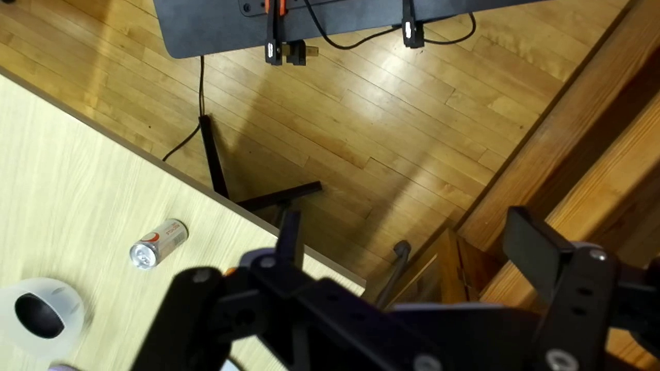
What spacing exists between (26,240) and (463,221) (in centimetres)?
123.0

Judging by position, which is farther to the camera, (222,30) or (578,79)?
(578,79)

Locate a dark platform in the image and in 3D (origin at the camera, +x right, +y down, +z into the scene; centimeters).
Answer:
(221, 26), at (-19.0, -27.6, 65.3)

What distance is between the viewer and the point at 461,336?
88 millimetres

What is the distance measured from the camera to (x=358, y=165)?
1.316 meters

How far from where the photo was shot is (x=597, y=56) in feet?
3.461

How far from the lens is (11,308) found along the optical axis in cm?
86.0

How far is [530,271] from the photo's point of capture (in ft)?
0.460

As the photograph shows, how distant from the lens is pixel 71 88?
1375 millimetres

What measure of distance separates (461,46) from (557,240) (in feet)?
3.720

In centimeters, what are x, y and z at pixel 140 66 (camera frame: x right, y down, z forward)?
(-65.9, -41.0, 130.0)

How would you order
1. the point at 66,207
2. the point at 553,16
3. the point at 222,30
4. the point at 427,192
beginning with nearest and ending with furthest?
the point at 222,30, the point at 66,207, the point at 553,16, the point at 427,192

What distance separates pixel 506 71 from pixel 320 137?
61.0cm

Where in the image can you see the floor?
[381,154]

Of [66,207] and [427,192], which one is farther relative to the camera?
[427,192]

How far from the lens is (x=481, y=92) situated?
3.820 ft

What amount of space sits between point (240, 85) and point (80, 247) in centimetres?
71.1

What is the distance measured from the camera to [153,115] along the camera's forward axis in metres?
1.348

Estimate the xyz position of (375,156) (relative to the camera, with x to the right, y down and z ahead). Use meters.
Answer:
(0.148, -0.099, 1.295)
